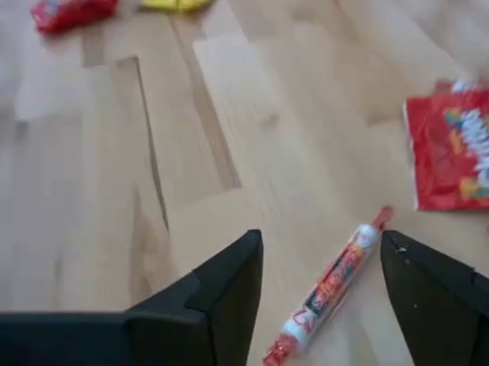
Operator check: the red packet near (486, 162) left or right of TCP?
right

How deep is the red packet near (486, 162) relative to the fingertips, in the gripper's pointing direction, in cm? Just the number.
7.2

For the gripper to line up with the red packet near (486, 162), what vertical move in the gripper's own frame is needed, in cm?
up 0.8

